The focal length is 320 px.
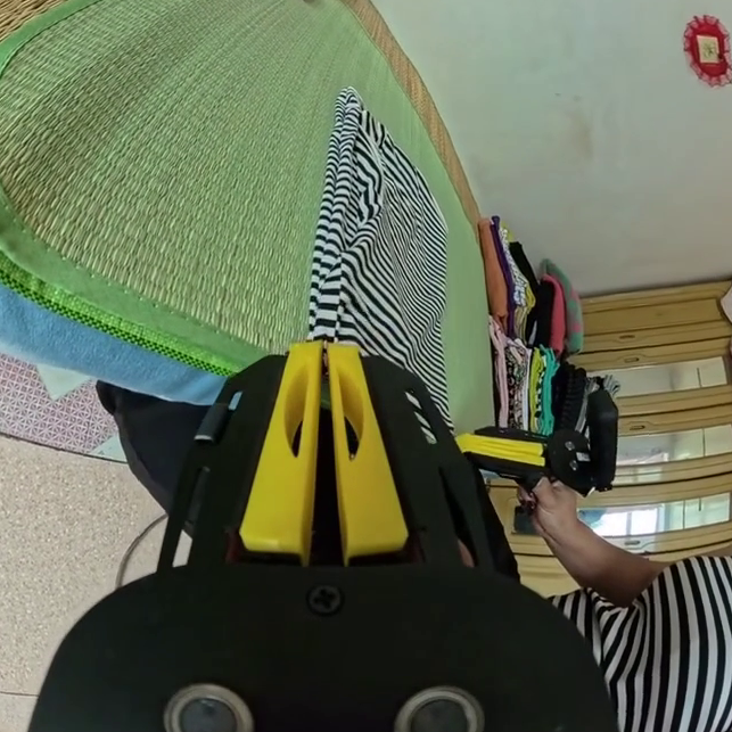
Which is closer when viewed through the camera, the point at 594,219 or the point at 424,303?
the point at 424,303

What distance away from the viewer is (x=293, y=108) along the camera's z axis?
0.312 metres

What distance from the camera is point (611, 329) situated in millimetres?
1921

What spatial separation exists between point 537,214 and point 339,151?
1.641m

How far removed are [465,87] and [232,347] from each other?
56.02 inches

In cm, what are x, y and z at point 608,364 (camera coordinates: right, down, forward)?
(167.6, 0.4, 188.0)

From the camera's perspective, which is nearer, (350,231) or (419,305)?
(350,231)

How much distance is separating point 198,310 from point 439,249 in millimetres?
576

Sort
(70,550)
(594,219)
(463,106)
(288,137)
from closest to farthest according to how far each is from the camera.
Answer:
(288,137) < (70,550) < (463,106) < (594,219)

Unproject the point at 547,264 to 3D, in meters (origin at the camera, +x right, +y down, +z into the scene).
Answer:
(1.173, -0.629, 1.838)

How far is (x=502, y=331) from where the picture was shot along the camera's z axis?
1.392 metres

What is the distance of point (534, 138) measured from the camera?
3.679 ft

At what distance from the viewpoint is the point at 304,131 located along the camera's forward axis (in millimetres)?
329

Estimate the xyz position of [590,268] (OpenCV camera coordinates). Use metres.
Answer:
(1.535, -0.635, 1.839)

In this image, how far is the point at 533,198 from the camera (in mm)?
1449

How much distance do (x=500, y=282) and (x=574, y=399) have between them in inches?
33.25

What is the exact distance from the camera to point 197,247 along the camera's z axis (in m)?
0.195

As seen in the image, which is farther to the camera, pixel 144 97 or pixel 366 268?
pixel 366 268

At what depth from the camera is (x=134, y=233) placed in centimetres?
15.4

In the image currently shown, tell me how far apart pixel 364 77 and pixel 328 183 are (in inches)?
16.76

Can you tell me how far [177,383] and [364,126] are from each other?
442 millimetres

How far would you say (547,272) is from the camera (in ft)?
6.086

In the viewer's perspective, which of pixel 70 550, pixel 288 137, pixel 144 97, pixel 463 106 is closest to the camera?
pixel 144 97
